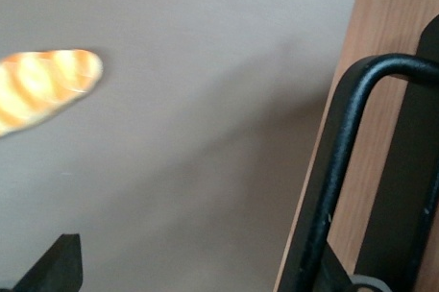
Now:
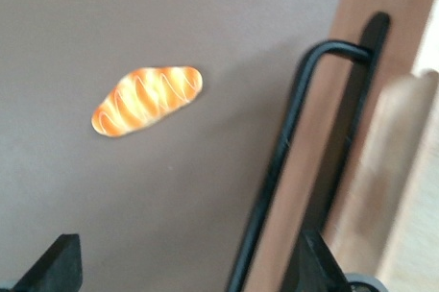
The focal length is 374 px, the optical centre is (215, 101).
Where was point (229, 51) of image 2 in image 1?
[133, 29]
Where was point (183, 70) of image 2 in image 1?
[73, 54]
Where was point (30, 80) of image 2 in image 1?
out of view
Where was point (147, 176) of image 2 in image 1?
[38, 185]
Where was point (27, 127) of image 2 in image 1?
out of view
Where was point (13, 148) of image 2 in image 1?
out of view
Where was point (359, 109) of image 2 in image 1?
moved
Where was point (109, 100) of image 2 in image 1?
out of view
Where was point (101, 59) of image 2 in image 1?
out of view
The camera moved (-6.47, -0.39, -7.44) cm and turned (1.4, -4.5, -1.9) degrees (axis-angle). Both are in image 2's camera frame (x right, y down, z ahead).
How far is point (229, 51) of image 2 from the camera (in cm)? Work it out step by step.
Same point in image 1: (133, 29)
Lens distortion: small
With the camera's turn undone = (133, 29) rotated by (-1.4, 4.5, 1.9) degrees = (166, 37)
Disparity in x = 166 − 229 = -63 px
Pixels from centre = 166 − 215 = -49 px
Depth = (focal length × move right − pixels from centre × move ahead) ÷ disparity = (374 × (-6.47) − (-49) × (-7.44)) ÷ (-63) = (-2419.78 − 364.56) ÷ (-63) = -2784.34 ÷ (-63) = 44.2 cm
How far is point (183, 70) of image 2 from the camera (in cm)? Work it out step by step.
Same point in image 1: (73, 54)
Lens distortion: small
With the camera's turn undone = (73, 54) rotated by (-1.4, 4.5, 1.9) degrees = (107, 60)
Disparity in x = 107 − 183 = -76 px
Pixels from centre = 107 − 215 = -108 px
Depth = (focal length × move right − pixels from centre × move ahead) ÷ disparity = (374 × (-6.47) − (-108) × (-7.44)) ÷ (-76) = (-2419.78 − 803.52) ÷ (-76) = -3223.3 ÷ (-76) = 42.4 cm
